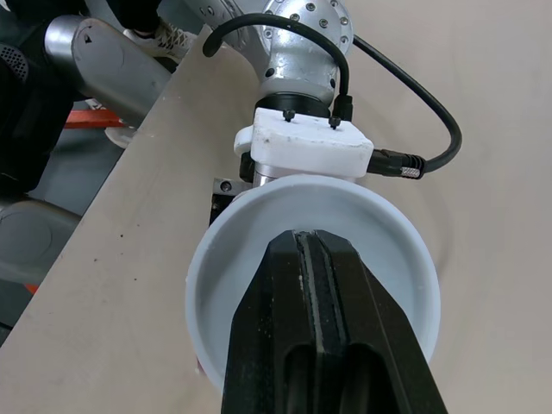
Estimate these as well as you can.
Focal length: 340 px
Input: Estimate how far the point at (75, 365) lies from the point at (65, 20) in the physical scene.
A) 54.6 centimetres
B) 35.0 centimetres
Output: B) 35.0 centimetres
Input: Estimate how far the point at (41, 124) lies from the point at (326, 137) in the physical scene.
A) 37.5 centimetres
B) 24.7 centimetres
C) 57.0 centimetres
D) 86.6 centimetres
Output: A) 37.5 centimetres
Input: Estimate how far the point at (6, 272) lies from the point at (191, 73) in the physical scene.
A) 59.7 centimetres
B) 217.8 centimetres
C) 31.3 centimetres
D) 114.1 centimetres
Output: C) 31.3 centimetres
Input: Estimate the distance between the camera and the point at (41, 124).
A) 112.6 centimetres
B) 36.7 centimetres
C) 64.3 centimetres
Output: B) 36.7 centimetres
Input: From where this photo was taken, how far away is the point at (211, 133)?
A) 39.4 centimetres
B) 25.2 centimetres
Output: B) 25.2 centimetres
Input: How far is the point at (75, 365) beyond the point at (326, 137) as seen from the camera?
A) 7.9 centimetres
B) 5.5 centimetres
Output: A) 7.9 centimetres
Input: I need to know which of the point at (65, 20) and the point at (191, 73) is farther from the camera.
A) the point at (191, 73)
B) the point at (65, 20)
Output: B) the point at (65, 20)
